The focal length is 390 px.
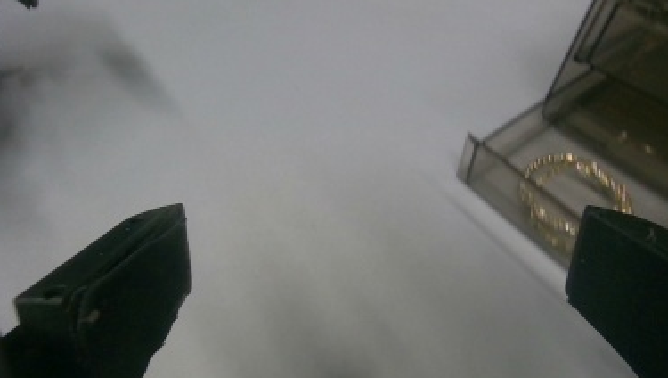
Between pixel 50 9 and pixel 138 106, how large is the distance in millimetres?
182

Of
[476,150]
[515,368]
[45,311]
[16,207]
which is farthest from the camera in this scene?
[16,207]

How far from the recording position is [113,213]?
0.642ft

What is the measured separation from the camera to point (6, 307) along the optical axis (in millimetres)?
168

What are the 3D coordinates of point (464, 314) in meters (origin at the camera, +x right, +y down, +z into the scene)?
(0.052, 0.050, 0.153)

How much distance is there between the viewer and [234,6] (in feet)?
1.055

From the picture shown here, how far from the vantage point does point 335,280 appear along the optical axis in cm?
16.5

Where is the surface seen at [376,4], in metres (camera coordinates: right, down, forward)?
(0.034, -0.146, 0.309)

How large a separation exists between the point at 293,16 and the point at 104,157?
17.4 cm

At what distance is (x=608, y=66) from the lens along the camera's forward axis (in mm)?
176

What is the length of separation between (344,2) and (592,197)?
0.766 feet

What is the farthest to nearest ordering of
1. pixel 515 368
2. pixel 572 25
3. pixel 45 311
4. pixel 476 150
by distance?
pixel 572 25 → pixel 476 150 → pixel 515 368 → pixel 45 311

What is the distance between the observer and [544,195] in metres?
0.152

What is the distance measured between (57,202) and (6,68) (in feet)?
0.513

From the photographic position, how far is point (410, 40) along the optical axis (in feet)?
0.902

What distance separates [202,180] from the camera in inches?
8.09

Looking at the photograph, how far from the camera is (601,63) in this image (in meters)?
0.178

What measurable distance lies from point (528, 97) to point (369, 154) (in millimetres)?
105

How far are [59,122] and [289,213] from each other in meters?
0.168

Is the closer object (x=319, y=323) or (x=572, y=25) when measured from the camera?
(x=319, y=323)

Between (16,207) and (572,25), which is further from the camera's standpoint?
(572,25)

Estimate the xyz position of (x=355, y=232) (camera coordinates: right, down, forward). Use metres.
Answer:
(0.010, 0.020, 0.180)

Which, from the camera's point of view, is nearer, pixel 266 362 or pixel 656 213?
pixel 266 362
